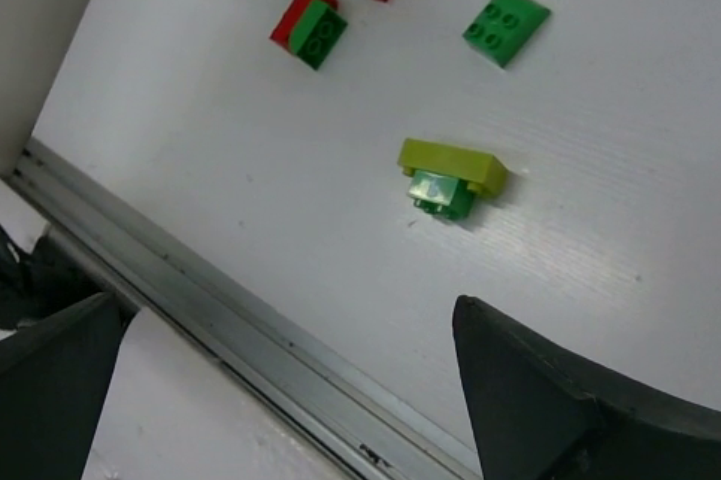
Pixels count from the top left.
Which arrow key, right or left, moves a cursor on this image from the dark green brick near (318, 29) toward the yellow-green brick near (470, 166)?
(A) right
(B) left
A

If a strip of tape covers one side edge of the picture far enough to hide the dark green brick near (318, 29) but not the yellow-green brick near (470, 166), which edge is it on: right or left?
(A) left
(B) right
A

